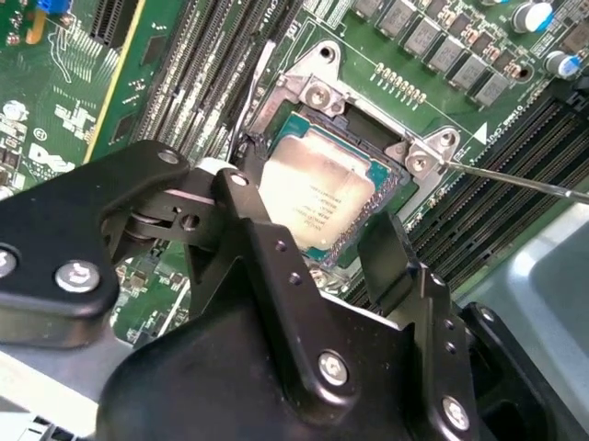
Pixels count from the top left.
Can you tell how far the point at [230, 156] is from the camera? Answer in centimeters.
I'd estimate 14.5 cm.

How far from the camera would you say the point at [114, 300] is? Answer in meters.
The camera is 0.064 m from the point at [114, 300].

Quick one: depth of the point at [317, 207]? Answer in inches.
That's 5.9 in.

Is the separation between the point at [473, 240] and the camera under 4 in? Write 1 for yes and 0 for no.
0

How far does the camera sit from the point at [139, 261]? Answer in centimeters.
Maybe 18.1 cm.

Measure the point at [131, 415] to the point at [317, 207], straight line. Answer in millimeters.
108 mm

